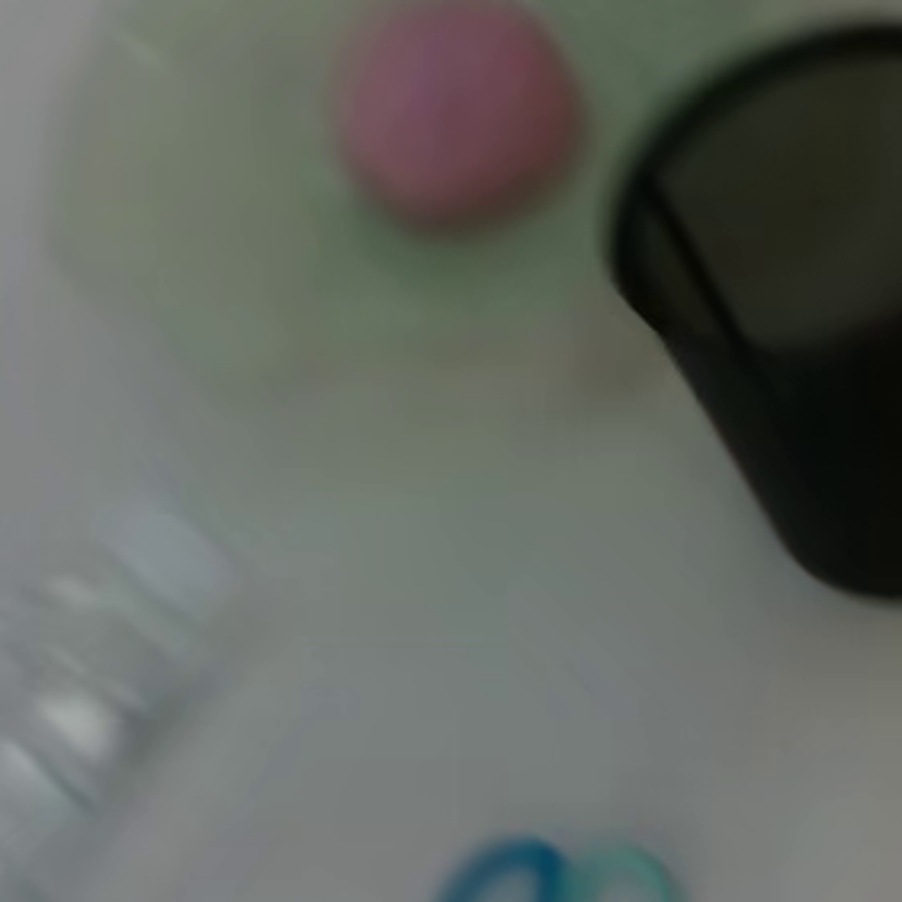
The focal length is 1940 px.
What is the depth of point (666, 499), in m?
0.44
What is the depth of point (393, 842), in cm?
41.4
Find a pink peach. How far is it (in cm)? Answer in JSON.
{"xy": [460, 107], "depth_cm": 49.3}
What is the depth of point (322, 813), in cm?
42.3
